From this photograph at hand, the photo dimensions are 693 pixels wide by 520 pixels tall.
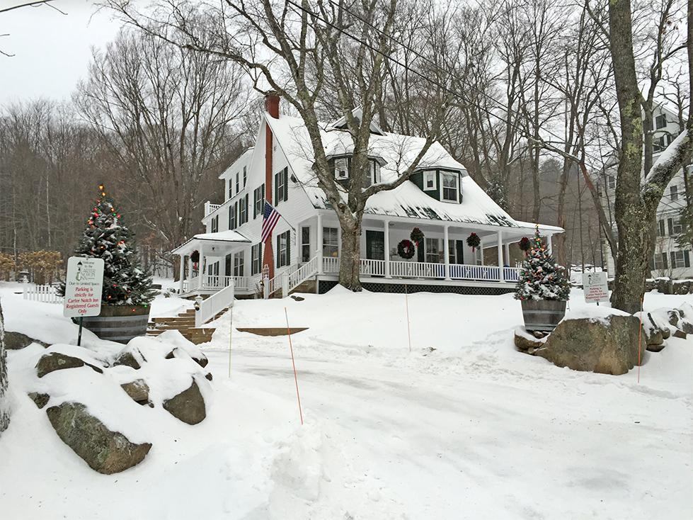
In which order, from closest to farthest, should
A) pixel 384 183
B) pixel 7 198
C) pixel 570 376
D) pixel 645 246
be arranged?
pixel 570 376, pixel 645 246, pixel 384 183, pixel 7 198

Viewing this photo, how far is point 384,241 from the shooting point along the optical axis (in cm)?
2245

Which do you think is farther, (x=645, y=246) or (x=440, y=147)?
(x=440, y=147)

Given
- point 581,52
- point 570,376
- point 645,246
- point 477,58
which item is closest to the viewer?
point 570,376

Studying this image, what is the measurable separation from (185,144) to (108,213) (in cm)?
2742

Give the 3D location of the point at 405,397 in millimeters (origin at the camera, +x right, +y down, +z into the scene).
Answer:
(858, 2011, 7367)

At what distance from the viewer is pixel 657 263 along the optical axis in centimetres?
3522

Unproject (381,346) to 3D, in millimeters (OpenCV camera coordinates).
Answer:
(822, 2055, 11953)

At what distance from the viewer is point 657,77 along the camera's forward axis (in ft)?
56.9

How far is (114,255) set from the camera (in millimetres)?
7883

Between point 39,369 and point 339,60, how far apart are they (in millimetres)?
18550

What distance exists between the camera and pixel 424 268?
71.1 feet

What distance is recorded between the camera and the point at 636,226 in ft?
34.2

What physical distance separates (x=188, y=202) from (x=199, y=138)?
519 centimetres

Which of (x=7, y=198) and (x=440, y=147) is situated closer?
(x=440, y=147)

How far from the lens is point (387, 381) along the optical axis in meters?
8.45

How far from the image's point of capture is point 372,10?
57.7 ft

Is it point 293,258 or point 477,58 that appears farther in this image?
point 477,58

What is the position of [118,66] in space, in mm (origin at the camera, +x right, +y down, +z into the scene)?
(-13543, -11503, 29969)

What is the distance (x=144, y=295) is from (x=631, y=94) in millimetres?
10555

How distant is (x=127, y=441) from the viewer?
395 centimetres

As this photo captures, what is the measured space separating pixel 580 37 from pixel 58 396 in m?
22.6

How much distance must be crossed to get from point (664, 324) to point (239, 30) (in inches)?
611
